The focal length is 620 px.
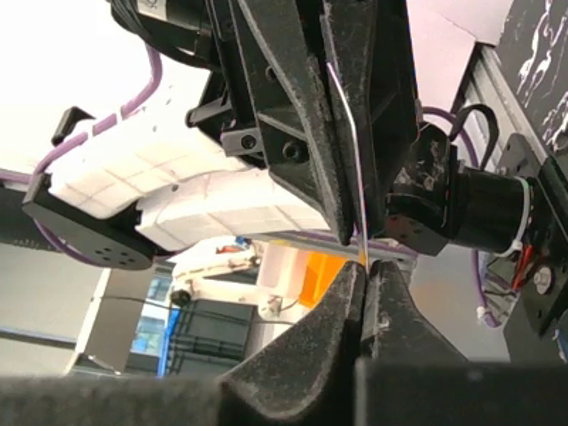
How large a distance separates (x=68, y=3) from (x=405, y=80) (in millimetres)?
567

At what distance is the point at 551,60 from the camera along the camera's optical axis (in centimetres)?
48.6

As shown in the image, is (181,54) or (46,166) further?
(46,166)

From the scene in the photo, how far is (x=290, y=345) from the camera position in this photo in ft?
0.304

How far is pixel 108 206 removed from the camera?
506mm

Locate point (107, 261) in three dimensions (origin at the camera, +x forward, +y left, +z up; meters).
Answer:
(0.565, 0.147, -0.042)

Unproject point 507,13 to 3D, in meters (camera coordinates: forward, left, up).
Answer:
(0.668, -0.255, 0.230)

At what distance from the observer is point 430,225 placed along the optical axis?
1.412ft

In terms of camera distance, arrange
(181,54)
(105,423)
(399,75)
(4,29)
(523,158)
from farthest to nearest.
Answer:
(4,29) → (523,158) → (181,54) → (399,75) → (105,423)

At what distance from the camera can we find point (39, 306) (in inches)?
137.78

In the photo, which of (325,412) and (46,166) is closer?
(325,412)

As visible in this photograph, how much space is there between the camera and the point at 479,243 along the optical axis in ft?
1.473

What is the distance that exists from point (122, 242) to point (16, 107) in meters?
0.331

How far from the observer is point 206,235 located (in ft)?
1.704

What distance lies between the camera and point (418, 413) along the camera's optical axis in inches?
1.25

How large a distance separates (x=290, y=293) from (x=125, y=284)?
29.3 centimetres

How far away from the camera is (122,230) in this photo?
537 millimetres

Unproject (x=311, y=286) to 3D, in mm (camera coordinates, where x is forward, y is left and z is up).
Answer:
(1067, -52, -125)

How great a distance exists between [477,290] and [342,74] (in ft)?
1.339

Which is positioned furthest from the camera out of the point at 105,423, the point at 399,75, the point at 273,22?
the point at 399,75

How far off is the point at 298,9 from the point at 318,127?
0.144 ft

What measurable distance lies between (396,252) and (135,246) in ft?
1.240

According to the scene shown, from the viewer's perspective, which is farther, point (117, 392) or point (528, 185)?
point (528, 185)
